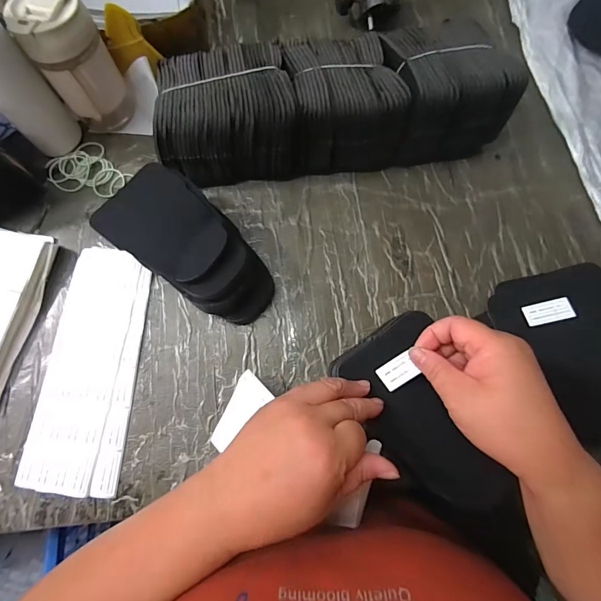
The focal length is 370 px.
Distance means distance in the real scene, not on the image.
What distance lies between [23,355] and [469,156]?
1.936ft

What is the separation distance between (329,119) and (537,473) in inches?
13.69

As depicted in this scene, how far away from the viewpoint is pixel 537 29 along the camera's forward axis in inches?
19.75

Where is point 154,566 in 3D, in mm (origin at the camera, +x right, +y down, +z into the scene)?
(-94, 168, 238)

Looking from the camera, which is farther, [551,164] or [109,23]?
[551,164]

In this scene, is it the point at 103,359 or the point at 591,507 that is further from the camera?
the point at 103,359

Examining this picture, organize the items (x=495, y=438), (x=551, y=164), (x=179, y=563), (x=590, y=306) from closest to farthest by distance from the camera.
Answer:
(x=179, y=563) < (x=495, y=438) < (x=590, y=306) < (x=551, y=164)

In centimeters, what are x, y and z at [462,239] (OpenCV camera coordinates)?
(18.9, -7.4, 44.6)

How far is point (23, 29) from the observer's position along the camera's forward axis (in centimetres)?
31.9

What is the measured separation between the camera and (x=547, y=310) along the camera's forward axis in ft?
1.288

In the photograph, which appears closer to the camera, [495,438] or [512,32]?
[495,438]

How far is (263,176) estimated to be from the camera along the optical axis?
0.454 metres

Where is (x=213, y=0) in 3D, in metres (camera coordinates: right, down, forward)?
(-0.135, -0.465, 0.523)

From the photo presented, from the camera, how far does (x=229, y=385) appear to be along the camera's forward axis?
0.404 m

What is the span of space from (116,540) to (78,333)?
0.764 ft

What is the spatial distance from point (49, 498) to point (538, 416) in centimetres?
44.0

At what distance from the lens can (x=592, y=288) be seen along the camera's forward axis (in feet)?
1.267

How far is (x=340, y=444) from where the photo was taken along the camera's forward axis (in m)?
0.248

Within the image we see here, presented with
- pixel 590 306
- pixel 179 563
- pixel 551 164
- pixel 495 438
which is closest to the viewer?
pixel 179 563

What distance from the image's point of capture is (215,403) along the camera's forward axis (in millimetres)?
398

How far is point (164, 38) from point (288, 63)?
17.6cm

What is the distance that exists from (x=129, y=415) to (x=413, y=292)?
13.54 inches

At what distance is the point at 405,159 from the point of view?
1.486 ft
